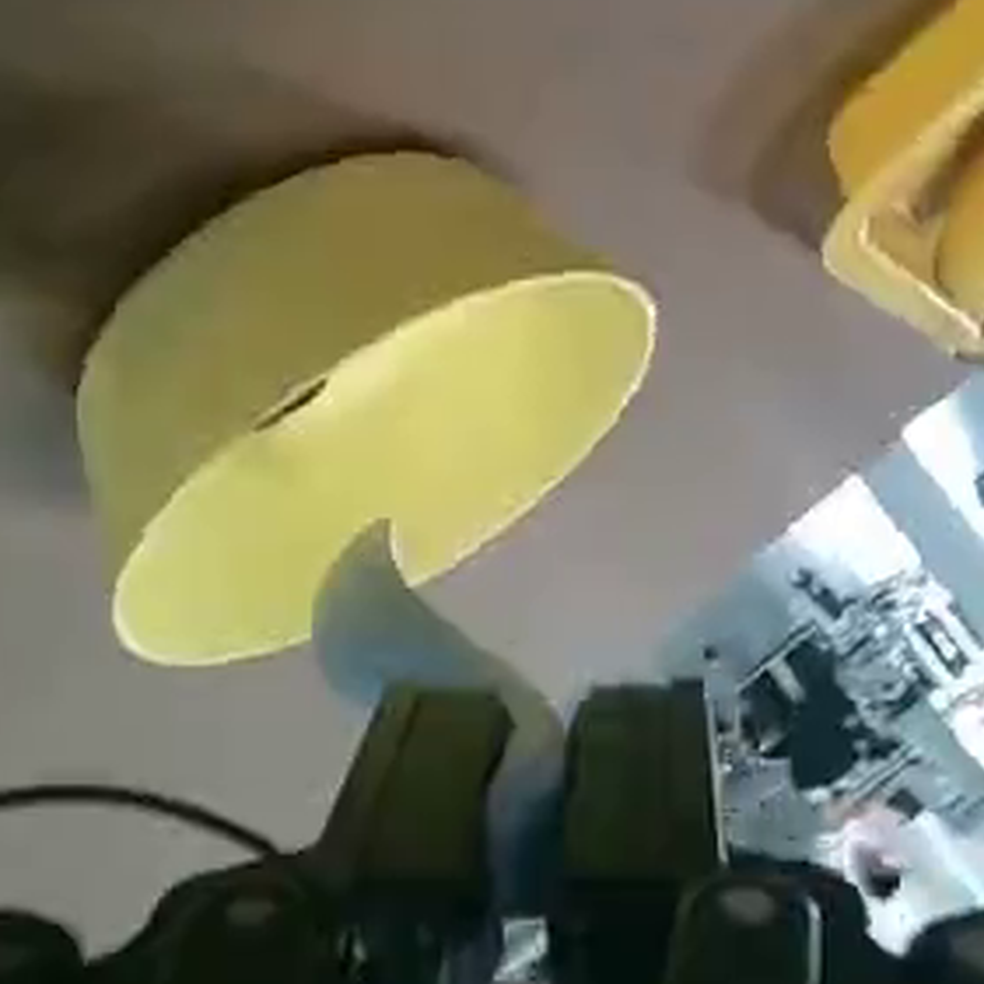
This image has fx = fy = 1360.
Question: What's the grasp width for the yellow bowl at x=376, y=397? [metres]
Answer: 0.100

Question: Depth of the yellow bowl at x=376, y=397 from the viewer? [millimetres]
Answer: 319

